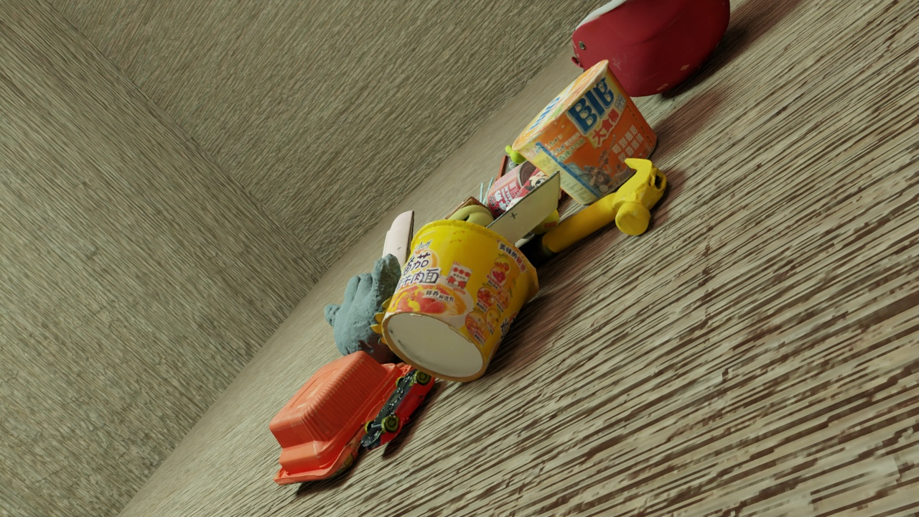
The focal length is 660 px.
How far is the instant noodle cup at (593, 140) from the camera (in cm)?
78.9
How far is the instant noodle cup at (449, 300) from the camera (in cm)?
65.0
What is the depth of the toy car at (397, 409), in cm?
69.0
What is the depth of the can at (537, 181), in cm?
89.4
